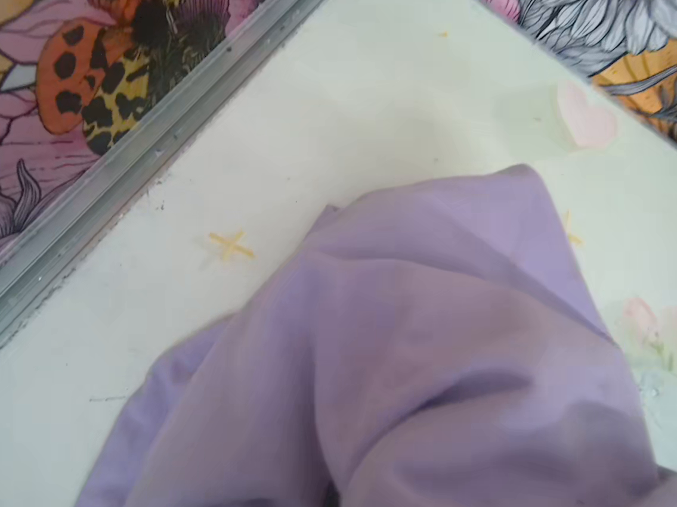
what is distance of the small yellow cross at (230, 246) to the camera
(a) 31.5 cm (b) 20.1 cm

b

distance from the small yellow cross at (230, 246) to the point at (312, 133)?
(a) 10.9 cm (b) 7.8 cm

b

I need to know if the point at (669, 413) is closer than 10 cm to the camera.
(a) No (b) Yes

a

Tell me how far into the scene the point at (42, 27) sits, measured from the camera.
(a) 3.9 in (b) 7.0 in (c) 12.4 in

b

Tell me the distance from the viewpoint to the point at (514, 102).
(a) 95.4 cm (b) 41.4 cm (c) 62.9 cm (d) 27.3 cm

d

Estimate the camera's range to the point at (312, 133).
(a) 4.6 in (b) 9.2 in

b

